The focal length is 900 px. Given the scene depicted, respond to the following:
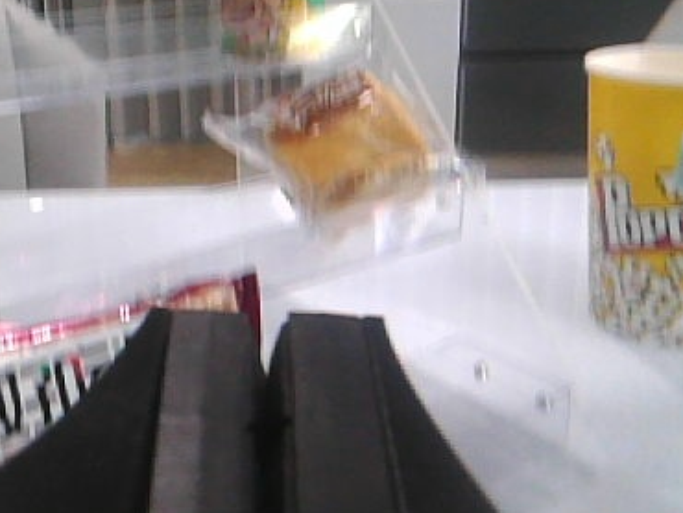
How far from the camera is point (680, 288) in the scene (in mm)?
604

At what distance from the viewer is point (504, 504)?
46.6 centimetres

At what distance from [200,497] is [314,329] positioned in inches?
1.30

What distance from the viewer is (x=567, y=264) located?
757mm

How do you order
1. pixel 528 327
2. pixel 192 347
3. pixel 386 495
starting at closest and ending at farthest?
pixel 386 495 < pixel 192 347 < pixel 528 327

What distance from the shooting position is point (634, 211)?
597mm

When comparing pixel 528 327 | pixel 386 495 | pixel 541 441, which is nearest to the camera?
pixel 386 495

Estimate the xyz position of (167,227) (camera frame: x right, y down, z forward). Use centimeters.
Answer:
(-16.2, -2.6, 83.3)

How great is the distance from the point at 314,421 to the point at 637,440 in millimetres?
467

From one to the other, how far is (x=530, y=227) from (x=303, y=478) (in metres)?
0.778

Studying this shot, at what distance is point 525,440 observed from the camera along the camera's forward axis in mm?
519

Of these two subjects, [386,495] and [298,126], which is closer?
[386,495]

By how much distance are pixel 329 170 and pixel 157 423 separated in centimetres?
39.3

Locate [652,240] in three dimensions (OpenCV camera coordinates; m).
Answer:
(0.196, -0.011, 0.597)

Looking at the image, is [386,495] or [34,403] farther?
[34,403]

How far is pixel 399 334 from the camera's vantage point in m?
0.636

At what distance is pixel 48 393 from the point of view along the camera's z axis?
336 millimetres

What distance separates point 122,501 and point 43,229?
797 mm

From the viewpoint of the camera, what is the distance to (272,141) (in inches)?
19.35

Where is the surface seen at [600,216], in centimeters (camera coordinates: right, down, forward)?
(17.2, -2.7, 62.1)

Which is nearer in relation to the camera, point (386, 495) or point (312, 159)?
point (386, 495)

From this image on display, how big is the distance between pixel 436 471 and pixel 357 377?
0.055 feet

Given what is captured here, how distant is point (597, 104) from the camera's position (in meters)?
0.598
